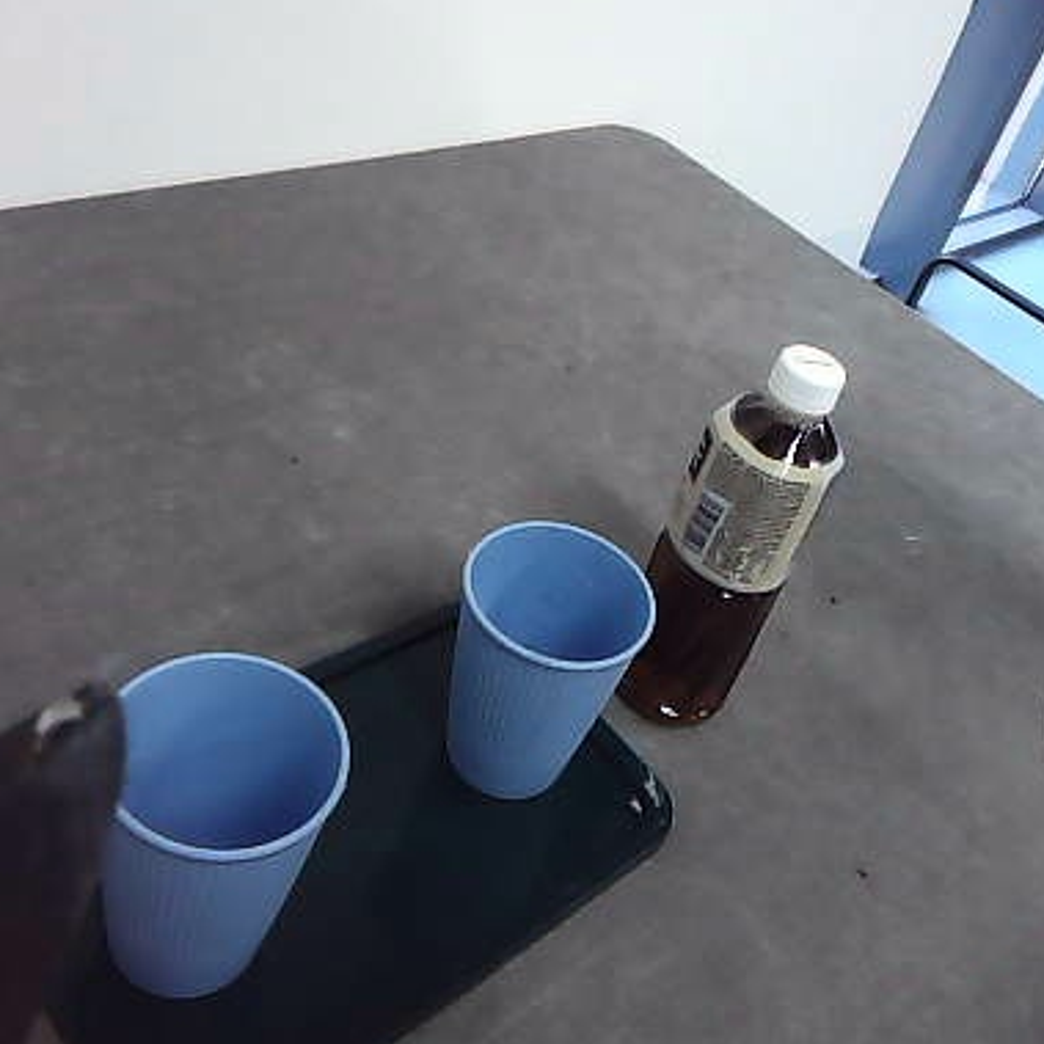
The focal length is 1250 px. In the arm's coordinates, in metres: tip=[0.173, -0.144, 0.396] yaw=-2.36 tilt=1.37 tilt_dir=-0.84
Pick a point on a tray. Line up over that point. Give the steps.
Tray: pixel (433, 880)
Where the gripper would land: below the image
Offset right in the image ~ 0.017 m
Offset up in the image ~ 0.255 m
Image right, in the arm's axes = (cos(yaw), sin(yaw)) = (cos(-2.36), sin(-2.36)) = (-0.710, -0.704)
Image up, in the arm's axes = (-sin(yaw), cos(yaw)) = (0.704, -0.710)
Move = offset right * image right + offset up * image up = 0.017 * (-0.710, -0.704) + 0.255 * (0.704, -0.710) = (0.167, -0.193) m
Target = tip + move = (0.173, -0.144) + (0.167, -0.193) = (0.340, -0.337) m
Distance to move = sqrt(0.167**2 + (-0.193)**2) = 0.255 m
Lined up before moving (within 0.02 m)? 0.255 >= 0.02, so no
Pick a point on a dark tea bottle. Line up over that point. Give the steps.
Dark tea bottle: pixel (764, 466)
Where the gripper would land: below the image
Offset right in the image ~ 0.125 m
Offset up in the image ~ 0.357 m
Image right, in the arm's axes = (cos(yaw), sin(yaw)) = (cos(-2.36), sin(-2.36)) = (-0.710, -0.704)
Image up, in the arm's axes = (-sin(yaw), cos(yaw)) = (0.704, -0.710)
Move = offset right * image right + offset up * image up = 0.125 * (-0.710, -0.704) + 0.357 * (0.704, -0.710) = (0.163, -0.341) m
Target = tip + move = (0.173, -0.144) + (0.163, -0.341) = (0.336, -0.485) m
Distance to move = sqrt(0.163**2 + (-0.341)**2) = 0.378 m
Lined up before moving (within 0.02 m)? 0.378 >= 0.02, so no
